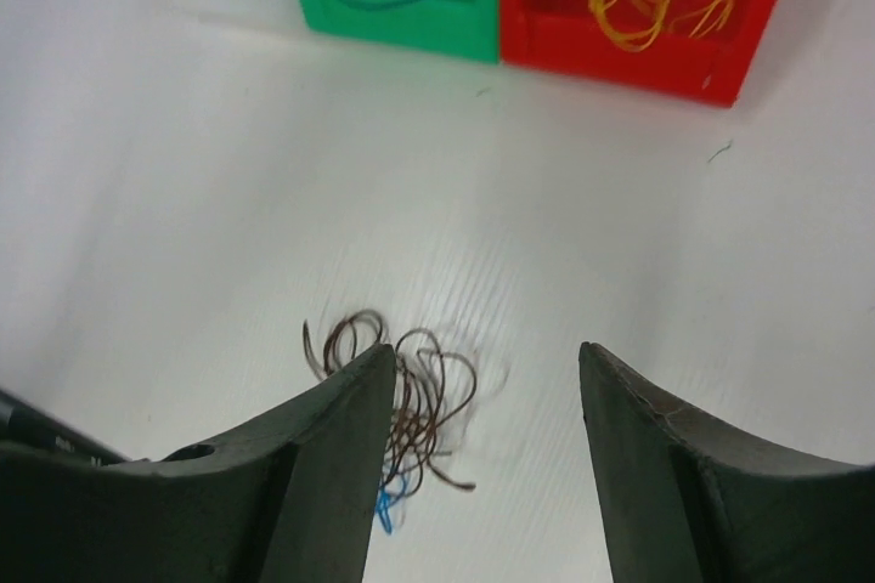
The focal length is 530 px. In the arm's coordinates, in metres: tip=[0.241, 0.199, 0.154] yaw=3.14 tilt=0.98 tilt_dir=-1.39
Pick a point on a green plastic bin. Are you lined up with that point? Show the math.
Green plastic bin: at (451, 27)
Spot straight below the gripper: (556, 341)
Error right in the image ≈ -0.047 m
Error up in the image ≈ 0.164 m
Image right, in the arm's axes = (cos(yaw), sin(yaw)) = (cos(3.14), sin(3.14)) = (-1.000, 0.002)
Image up, in the arm's axes = (-sin(yaw), cos(yaw)) = (-0.002, -1.000)
Move = error right × image right + error up × image up = -0.047 × (-1.000, 0.002) + 0.164 × (-0.002, -1.000) = (0.047, -0.164) m
Goal = tip + move = (0.241, 0.199) + (0.047, -0.164) = (0.288, 0.035) m
Distance to move = √(0.047² + (-0.164)²) = 0.171 m
Lined up (within 0.02 m)? 0.171 ≥ 0.02, so no
